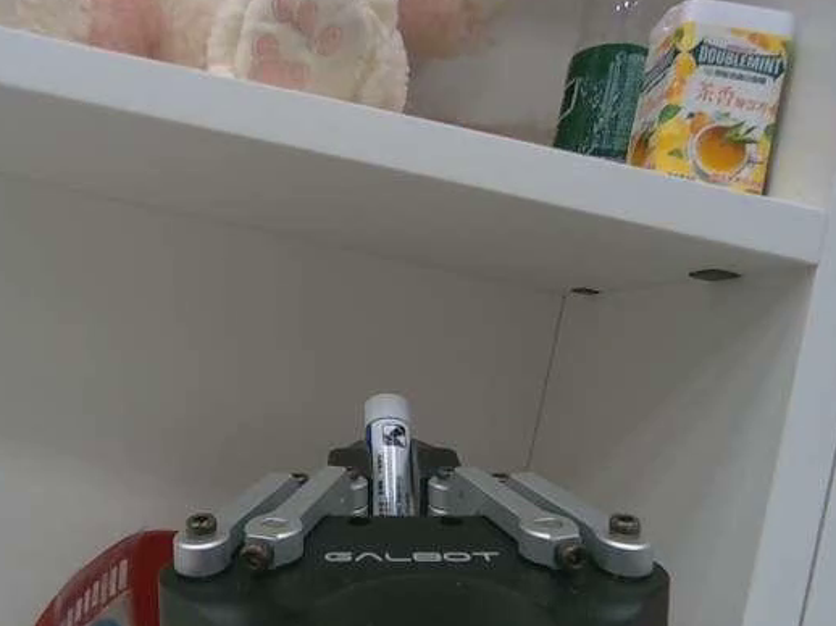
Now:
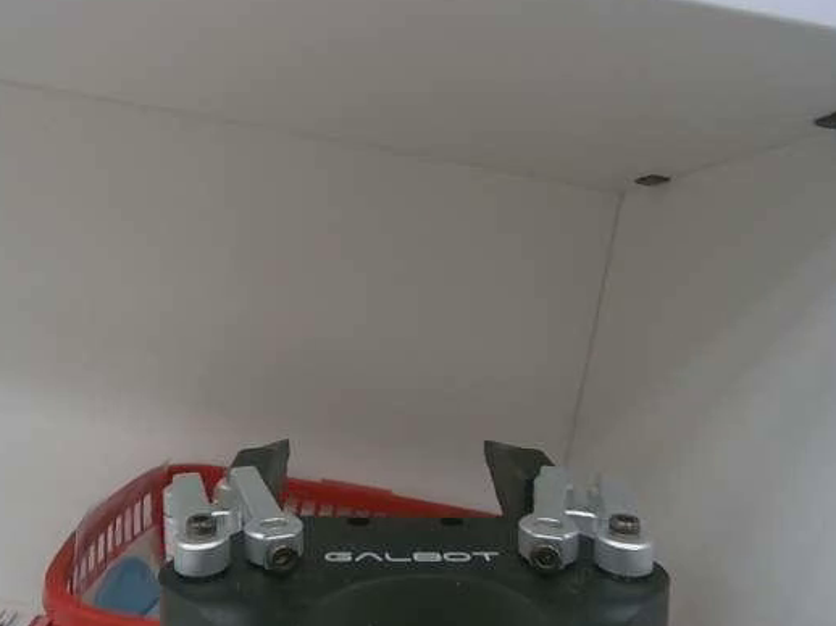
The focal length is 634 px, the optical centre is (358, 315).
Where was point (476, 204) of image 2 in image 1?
[435, 300]
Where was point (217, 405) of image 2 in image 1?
[193, 475]
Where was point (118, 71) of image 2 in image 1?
[120, 184]
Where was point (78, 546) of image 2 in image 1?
[58, 609]
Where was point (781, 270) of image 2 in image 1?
[671, 390]
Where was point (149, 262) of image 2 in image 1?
[138, 342]
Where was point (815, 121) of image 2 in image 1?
[690, 274]
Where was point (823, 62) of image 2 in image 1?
[676, 243]
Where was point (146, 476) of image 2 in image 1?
[123, 542]
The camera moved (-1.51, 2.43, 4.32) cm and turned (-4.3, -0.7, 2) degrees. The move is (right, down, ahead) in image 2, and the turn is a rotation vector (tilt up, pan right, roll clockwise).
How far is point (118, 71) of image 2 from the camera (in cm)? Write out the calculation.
Same point in image 1: (120, 184)
Lens distortion: small
Without the rotation = (120, 184) rotated by (4.3, 0.7, -2) degrees = (119, 143)
Disparity in y = 143 − 71 = 72 px
Pixels from centre = 143 − 315 = -172 px
Depth = (focal length × move down − pixels from centre × move ahead) / disparity = (634 × 2.43 − (-172) × 4.32) / 72 = (1540.62 − (-743.04)) / 72 = 2283.66 / 72 = 31.7 cm
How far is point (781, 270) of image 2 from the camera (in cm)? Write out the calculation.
Same point in image 1: (671, 390)
Lens distortion: small
Without the rotation = (671, 390) rotated by (4.3, 0.7, -2) degrees = (681, 331)
Disparity in x = 681 − 781 = -100 px
Pixels from centre = 681 − 358 = 323 px
Depth = (focal length × move right − pixels from centre × move ahead) / disparity = (634 × (-1.51) − 323 × 4.32) / (-100) = (-957.34 − 1395.36) / (-100) = -2352.7 / (-100) = 23.5 cm
